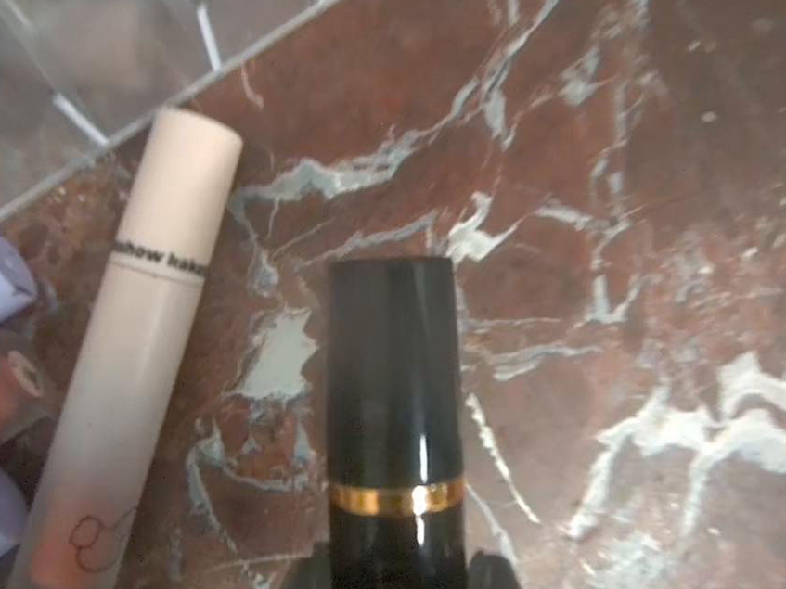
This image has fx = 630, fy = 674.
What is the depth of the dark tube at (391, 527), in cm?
8.5
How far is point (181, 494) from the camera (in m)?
0.132
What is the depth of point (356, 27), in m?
0.152
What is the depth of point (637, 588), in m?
0.148
